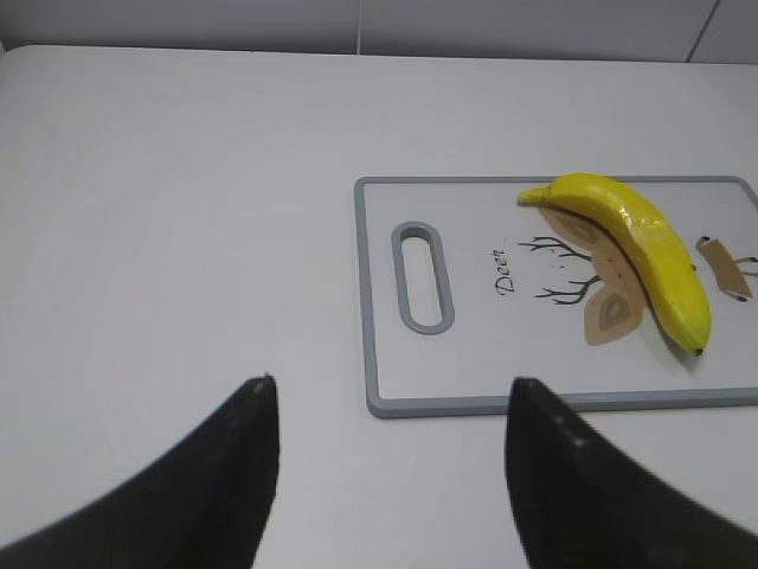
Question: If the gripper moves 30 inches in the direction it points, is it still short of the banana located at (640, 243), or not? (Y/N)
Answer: N

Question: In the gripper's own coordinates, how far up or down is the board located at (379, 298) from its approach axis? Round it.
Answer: 4 inches down

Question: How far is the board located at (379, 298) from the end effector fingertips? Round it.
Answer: 12 inches

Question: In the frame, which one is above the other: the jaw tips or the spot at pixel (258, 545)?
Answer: The jaw tips

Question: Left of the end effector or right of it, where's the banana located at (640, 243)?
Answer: Right

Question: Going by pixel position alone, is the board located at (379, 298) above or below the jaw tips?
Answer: Above

